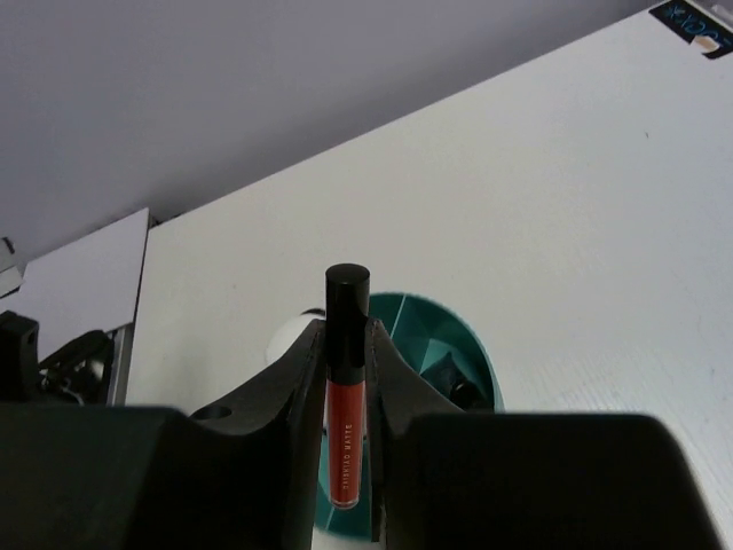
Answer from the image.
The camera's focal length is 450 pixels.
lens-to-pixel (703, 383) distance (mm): 293
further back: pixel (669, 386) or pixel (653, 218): pixel (653, 218)
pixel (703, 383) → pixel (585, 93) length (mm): 310
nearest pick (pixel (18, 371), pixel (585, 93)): pixel (18, 371)
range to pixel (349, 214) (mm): 489
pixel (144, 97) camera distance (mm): 519
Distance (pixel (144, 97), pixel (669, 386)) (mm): 587
